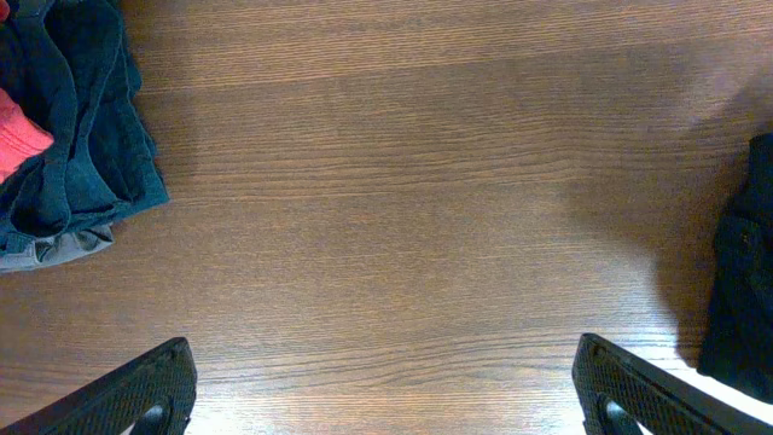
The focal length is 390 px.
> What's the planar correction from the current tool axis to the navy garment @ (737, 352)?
Right 11.2 inches and down 6.4 inches
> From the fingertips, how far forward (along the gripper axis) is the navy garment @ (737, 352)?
6.5 inches
